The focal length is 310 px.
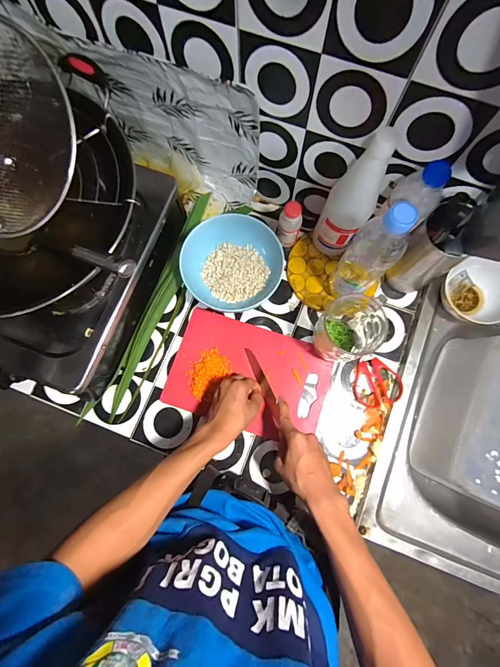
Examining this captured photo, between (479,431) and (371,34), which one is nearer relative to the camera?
(371,34)

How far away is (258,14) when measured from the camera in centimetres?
33.0

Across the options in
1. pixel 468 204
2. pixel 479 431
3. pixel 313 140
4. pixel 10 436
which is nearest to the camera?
pixel 468 204

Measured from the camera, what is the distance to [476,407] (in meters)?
0.513

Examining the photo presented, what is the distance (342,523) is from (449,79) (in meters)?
0.505

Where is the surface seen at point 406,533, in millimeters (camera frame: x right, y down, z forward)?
(254, 324, 505)

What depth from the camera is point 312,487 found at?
406 mm

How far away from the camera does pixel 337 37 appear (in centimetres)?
32.4

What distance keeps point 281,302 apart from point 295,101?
1.007 ft

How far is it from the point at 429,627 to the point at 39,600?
1472 mm

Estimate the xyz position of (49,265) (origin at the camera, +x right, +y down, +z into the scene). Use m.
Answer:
(-0.296, -0.099, 0.459)

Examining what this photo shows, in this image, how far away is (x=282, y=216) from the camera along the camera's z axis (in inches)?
20.67

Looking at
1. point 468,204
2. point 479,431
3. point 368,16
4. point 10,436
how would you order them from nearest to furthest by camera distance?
point 368,16 → point 468,204 → point 479,431 → point 10,436

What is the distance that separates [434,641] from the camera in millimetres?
1125

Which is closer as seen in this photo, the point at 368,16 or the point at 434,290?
the point at 368,16

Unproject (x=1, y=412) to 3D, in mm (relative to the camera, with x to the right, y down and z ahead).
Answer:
(-963, 306, 1211)

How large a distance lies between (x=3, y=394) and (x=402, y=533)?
140.5 cm

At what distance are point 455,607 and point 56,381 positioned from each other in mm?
1569

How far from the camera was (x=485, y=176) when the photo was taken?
1.308ft

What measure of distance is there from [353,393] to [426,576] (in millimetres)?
1110

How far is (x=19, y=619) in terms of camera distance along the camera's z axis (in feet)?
0.801

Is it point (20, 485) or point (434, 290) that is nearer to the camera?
point (434, 290)

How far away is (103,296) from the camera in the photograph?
47.2 centimetres
